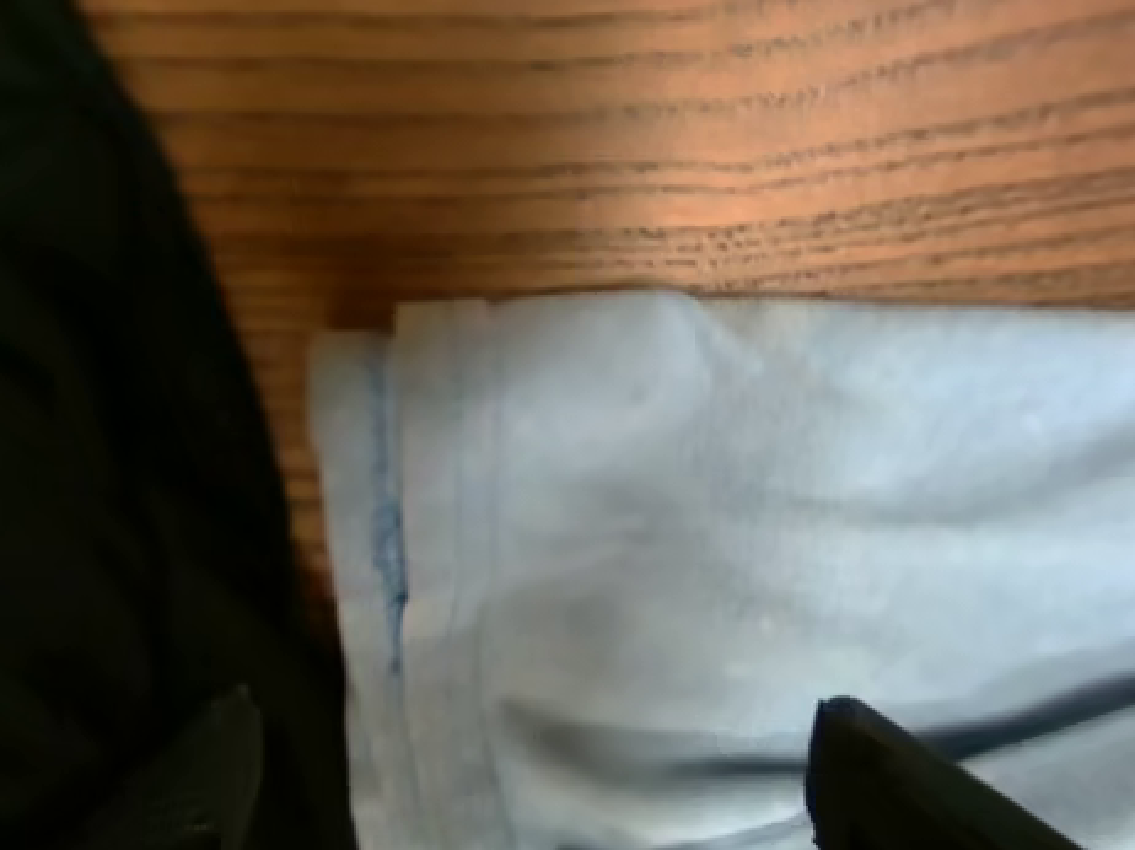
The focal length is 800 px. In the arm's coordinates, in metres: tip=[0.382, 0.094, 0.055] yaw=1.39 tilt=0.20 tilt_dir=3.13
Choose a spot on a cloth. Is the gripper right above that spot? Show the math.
Cloth: at (701, 514)
Spot straight below the gripper: (545, 530)
Offset right in the image ≈ 0.030 m
Offset up in the image ≈ 0.003 m
Image right, in the arm's axes = (cos(yaw), sin(yaw)) = (cos(1.39), sin(1.39)) = (0.180, 0.984)
Image up, in the arm's axes = (-sin(yaw), cos(yaw)) = (-0.984, 0.180)
Move = offset right · image right + offset up · image up = 0.030 · (0.180, 0.984) + 0.003 · (-0.984, 0.180) = (0.002, 0.030) m
Goal = tip + move = (0.382, 0.094) + (0.002, 0.030) = (0.384, 0.124) m
Length of the move = √(0.002² + 0.030²) = 0.030 m
Lined up (within 0.02 m)? 0.030 ≥ 0.02, so no
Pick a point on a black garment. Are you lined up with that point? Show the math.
Black garment: at (25, 568)
Spot straight below the gripper: (545, 530)
Offset right in the image ≈ -0.098 m
Offset up in the image ≈ -0.006 m
Image right, in the arm's axes = (cos(yaw), sin(yaw)) = (cos(1.39), sin(1.39)) = (0.180, 0.984)
Image up, in the arm's axes = (-sin(yaw), cos(yaw)) = (-0.984, 0.180)
Move = offset right · image right + offset up · image up = -0.098 · (0.180, 0.984) + (-0.006) · (-0.984, 0.180) = (-0.012, -0.098) m
Goal = tip + move = (0.382, 0.094) + (-0.012, -0.098) = (0.370, -0.004) m
Length of the move = √((-0.012)² + (-0.098)²) = 0.099 m
Lined up (within 0.02 m)? 0.099 ≥ 0.02, so no
